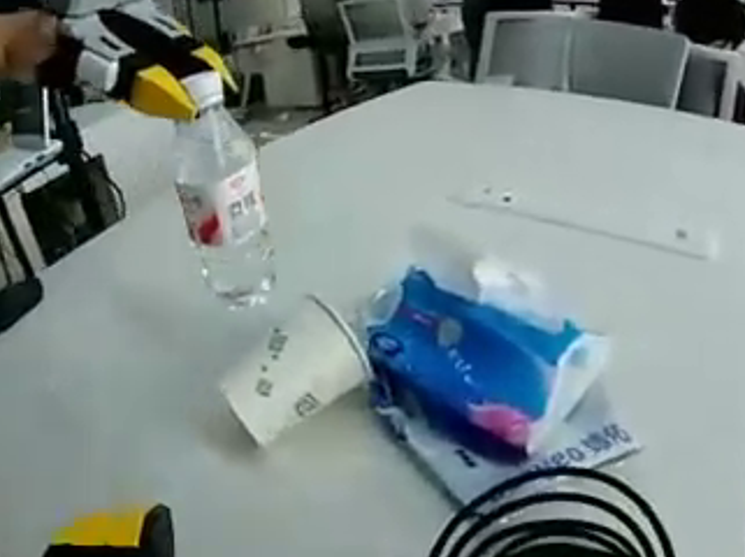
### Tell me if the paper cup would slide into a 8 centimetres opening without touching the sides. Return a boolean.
True

